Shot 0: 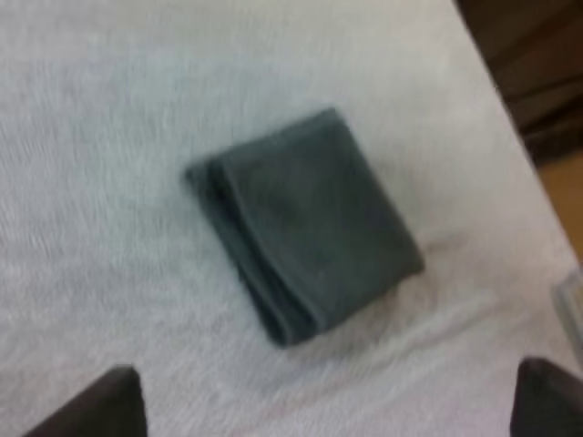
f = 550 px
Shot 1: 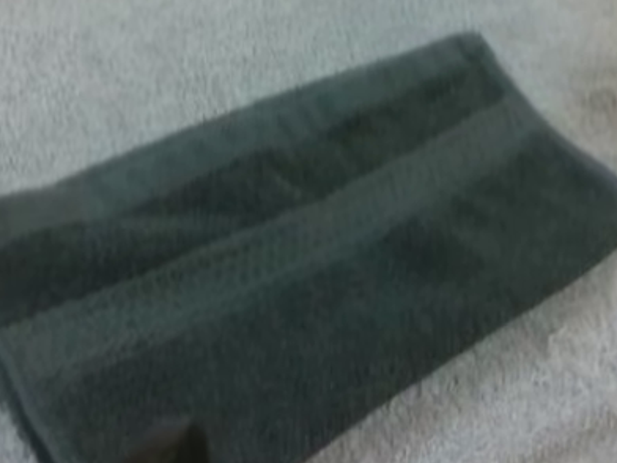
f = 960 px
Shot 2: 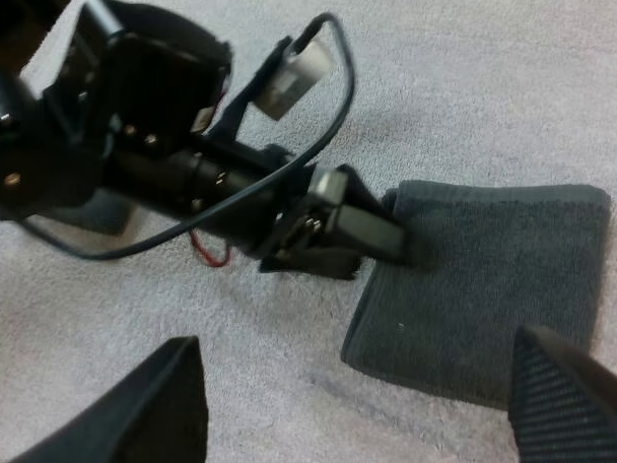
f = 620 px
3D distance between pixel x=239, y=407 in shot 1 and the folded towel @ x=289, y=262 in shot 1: 0.064 m.
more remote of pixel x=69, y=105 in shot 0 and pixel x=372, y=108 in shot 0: Pixel x=372, y=108 in shot 0.
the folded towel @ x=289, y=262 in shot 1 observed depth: 0.383 m.
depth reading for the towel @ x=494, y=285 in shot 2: 0.405 m.
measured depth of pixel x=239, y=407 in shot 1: 0.347 m.
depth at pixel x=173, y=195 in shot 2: 0.337 m.
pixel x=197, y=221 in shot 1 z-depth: 0.379 m.
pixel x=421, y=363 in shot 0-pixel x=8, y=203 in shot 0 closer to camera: Pixel x=8, y=203 in shot 0.
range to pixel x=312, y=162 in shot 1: 0.409 m.
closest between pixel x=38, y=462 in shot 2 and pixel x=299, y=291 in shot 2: Pixel x=38, y=462 in shot 2.
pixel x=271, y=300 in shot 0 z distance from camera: 0.349 m.
